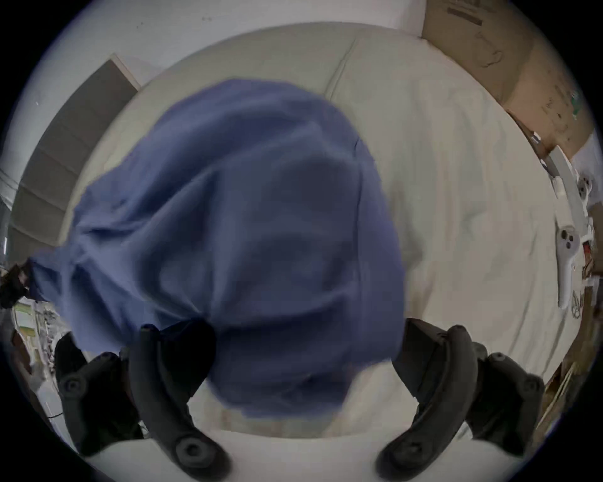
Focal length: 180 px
Along the viewing direction, how far away is the spot at (246, 306), in cm? A rough figure will do. Don't use digits.
Eight centimetres.
closest to cam between the spot at (450, 248) and the spot at (342, 113)?
The spot at (450, 248).
For this image, determine the depth of the spot at (224, 155). Use cm. A rough figure will do. Don't use digits.
Nine centimetres.
I need to know: is the spot at (414, 218) over 6 centimetres from the camera?
Yes.
Is the spot at (405, 262) nearer than 7 centimetres to the camera or not?
No.
how far away is the spot at (404, 246) from the camera in this shot
Use cm. A rough figure will do. Don't use digits.
Nine centimetres.
